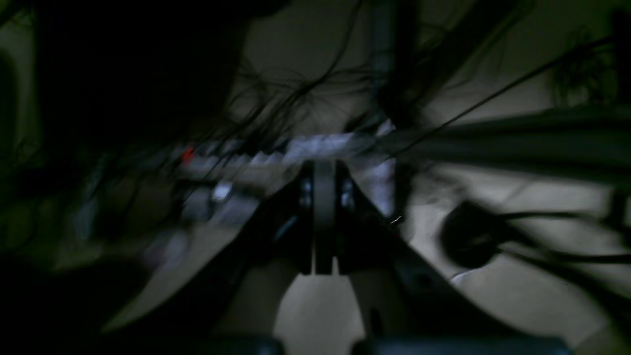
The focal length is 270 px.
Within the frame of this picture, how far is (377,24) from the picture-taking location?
0.737 m

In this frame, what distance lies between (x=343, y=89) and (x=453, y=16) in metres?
0.358

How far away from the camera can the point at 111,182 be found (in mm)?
809

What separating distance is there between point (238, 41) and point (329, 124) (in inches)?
13.49

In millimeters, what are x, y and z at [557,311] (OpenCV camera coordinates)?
(788, 436, 876)

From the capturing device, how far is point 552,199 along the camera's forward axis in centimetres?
82.6

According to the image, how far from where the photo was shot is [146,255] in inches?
33.11

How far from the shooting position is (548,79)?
0.747 m

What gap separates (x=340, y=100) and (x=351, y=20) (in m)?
0.216

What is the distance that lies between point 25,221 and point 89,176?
0.881 feet

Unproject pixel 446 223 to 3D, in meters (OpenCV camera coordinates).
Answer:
(0.396, 0.134, 0.841)

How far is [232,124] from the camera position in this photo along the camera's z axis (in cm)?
78.2

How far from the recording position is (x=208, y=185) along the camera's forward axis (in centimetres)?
80.7

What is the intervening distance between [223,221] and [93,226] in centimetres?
41.1

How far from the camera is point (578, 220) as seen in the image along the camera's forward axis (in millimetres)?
833

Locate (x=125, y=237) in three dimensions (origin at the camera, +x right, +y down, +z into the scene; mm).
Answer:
(-611, 180, 834)

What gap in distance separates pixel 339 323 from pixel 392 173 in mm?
520

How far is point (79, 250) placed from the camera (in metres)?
0.842
